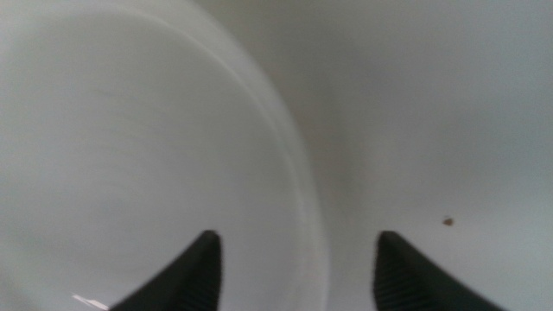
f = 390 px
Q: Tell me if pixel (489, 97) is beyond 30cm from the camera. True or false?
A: False.
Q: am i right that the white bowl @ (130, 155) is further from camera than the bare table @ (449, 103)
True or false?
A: True.
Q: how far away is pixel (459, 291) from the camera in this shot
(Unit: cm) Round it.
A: Estimated at 8cm.
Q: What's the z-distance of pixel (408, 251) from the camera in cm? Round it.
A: Close to 10cm.
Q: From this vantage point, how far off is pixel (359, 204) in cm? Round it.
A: 16cm, roughly.
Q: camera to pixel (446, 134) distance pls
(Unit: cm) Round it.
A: About 15cm.
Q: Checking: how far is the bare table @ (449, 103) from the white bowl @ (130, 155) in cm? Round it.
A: About 14cm apart.
